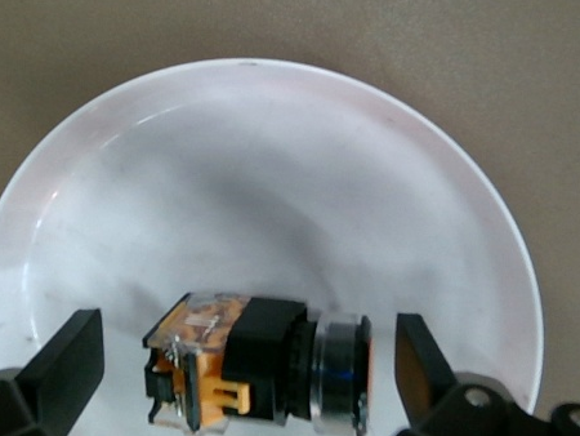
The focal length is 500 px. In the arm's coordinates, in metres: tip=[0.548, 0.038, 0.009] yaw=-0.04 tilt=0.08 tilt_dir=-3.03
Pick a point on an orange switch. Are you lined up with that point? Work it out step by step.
Orange switch: at (258, 364)
Spot straight below the gripper: (253, 325)
Error right in the image ≈ 0.004 m
Error up in the image ≈ 0.000 m
Image right, in the arm's axes = (cos(yaw), sin(yaw)) = (cos(-0.04), sin(-0.04)) = (0.999, -0.040)
Image up, in the arm's axes = (-sin(yaw), cos(yaw)) = (0.040, 0.999)
Move = error right * image right + error up * image up = 0.004 * (0.999, -0.040) + 0.000 * (0.040, 0.999) = (0.004, 0.000) m
Target = tip + move = (0.548, 0.038) + (0.004, 0.000) = (0.552, 0.038) m
Distance to move = sqrt(0.004^2 + 0.000^2) = 0.004 m
Lined up (within 0.02 m)? 0.004 < 0.02, so yes
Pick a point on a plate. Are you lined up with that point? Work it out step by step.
Plate: at (258, 182)
Spot straight below the gripper: (253, 325)
Error right in the image ≈ 0.001 m
Error up in the image ≈ 0.045 m
Image right, in the arm's axes = (cos(yaw), sin(yaw)) = (cos(-0.04), sin(-0.04)) = (0.999, -0.040)
Image up, in the arm's axes = (-sin(yaw), cos(yaw)) = (0.040, 0.999)
Move = error right * image right + error up * image up = 0.001 * (0.999, -0.040) + 0.045 * (0.040, 0.999) = (0.003, 0.045) m
Target = tip + move = (0.548, 0.038) + (0.003, 0.045) = (0.551, 0.083) m
Distance to move = sqrt(0.003^2 + 0.045^2) = 0.045 m
Lined up (within 0.02 m)? 0.045 >= 0.02, so no
